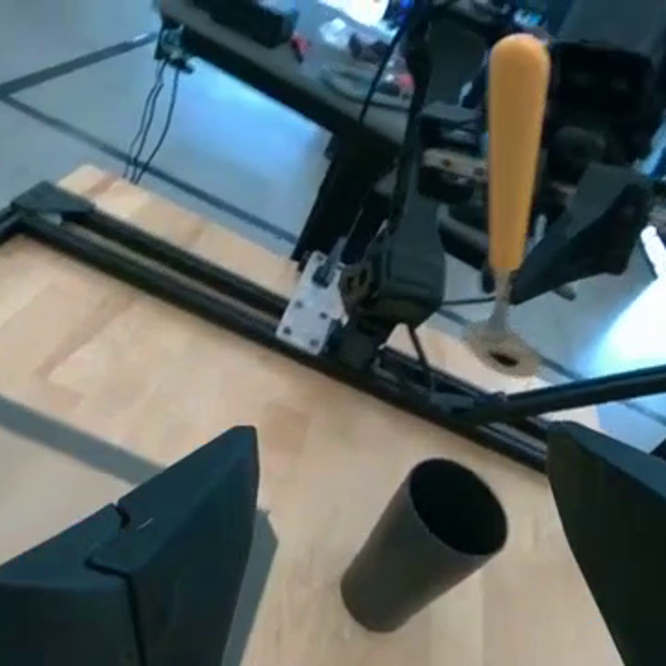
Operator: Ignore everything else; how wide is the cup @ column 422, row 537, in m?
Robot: I'd estimate 0.064 m.
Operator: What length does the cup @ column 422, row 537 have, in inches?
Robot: Best guess, 5.7 in.
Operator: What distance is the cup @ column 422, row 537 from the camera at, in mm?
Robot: Roughly 374 mm.
